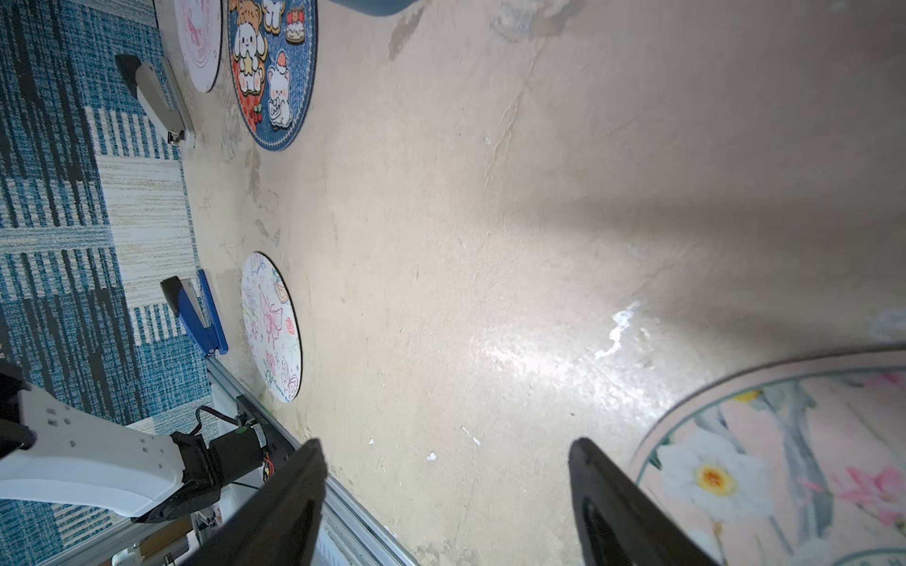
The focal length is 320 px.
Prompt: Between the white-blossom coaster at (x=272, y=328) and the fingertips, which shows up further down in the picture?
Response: the fingertips

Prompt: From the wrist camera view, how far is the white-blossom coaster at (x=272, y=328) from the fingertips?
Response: about 38.3 cm

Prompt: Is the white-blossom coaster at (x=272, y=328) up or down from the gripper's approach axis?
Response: down

